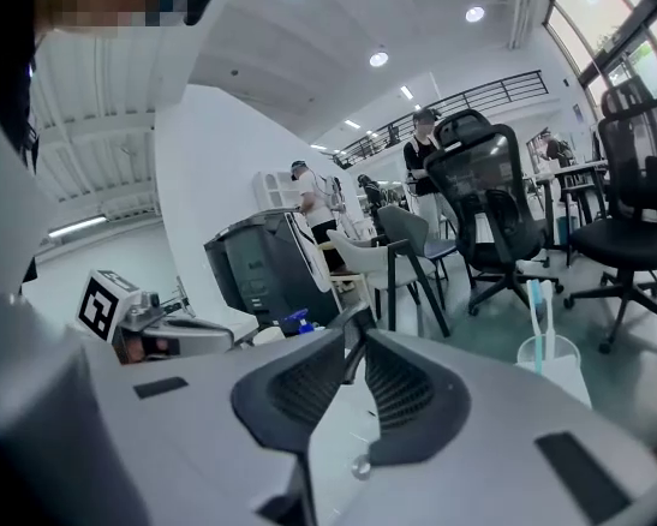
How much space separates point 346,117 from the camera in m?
5.181

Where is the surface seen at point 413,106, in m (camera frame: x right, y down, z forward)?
(2.787, -5.374, 4.410)

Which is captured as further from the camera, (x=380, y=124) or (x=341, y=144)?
(x=341, y=144)

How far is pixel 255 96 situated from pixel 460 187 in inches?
259.17

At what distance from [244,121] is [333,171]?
87.66 inches

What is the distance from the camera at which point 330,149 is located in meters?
6.511

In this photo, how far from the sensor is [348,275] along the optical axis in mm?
1367

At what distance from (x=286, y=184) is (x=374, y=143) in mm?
4660

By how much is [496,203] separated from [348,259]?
82.0 centimetres

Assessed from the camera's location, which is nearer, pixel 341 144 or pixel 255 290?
pixel 255 290

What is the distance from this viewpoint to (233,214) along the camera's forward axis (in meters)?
2.328

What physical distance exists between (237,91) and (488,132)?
646.3cm

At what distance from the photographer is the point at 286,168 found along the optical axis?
119.20 inches

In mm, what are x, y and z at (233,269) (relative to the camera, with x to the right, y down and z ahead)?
(-772, 64, 1426)

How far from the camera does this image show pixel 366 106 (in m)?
4.714

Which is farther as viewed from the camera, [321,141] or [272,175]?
[321,141]

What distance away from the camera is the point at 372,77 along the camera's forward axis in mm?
3816

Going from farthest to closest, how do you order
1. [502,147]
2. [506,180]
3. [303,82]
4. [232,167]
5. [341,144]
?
[341,144], [303,82], [232,167], [506,180], [502,147]

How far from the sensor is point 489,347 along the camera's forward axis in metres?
0.666

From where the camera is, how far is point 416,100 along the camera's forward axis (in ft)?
13.661

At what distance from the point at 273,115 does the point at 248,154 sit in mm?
4132

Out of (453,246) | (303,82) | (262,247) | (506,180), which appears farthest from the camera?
(303,82)

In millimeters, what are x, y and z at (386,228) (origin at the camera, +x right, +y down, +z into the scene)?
(424, -251, 1271)
